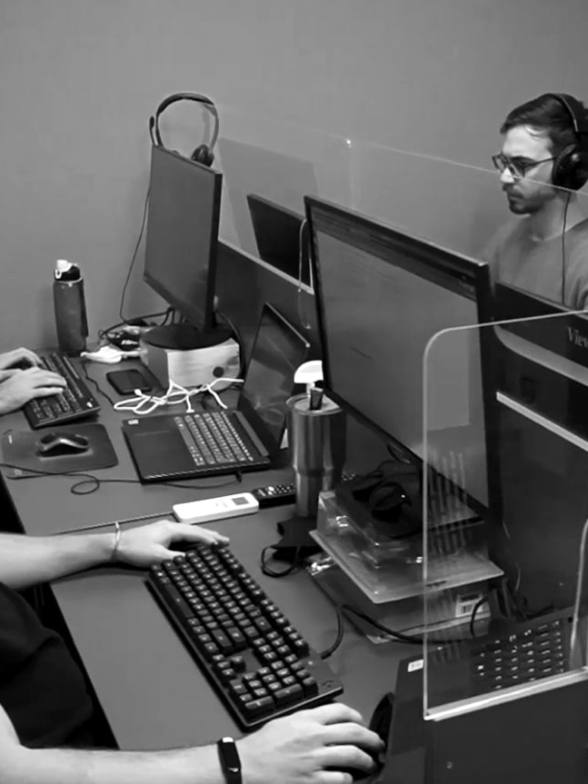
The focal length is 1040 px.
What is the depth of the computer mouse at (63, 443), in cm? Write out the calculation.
Edges: (38, 446), (88, 442)
True size across the line of sight: about 10.2 cm
Size in the image = sqrt((88 - 38)^2 + (446 - 442)^2) = 50 px
Distance from the camera = focal length * true size / size in the image = 1040 * 10.2 / 50 = 212.2 cm
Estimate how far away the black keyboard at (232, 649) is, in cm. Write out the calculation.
Edges: (187, 549), (295, 711)
True size across the line of sight: about 26.5 cm
Size in the image = sqrt((295 - 187)^2 + (711 - 549)^2) = 195 px
Distance from the camera = focal length * true size / size in the image = 1040 * 26.5 / 195 = 141.3 cm
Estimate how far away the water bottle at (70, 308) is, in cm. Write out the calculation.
Edges: (65, 260), (75, 356)
True size across the line of sight: about 24.9 cm
Size in the image = sqrt((75 - 65)^2 + (356 - 260)^2) = 97 px
Distance from the camera = focal length * true size / size in the image = 1040 * 24.9 / 97 = 267.0 cm
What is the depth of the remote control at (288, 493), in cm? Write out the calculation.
Edges: (253, 495), (355, 475)
True size across the line of sight: about 18.7 cm
Size in the image = sqrt((355 - 253)^2 + (495 - 475)^2) = 104 px
Distance from the camera = focal length * true size / size in the image = 1040 * 18.7 / 104 = 187.0 cm
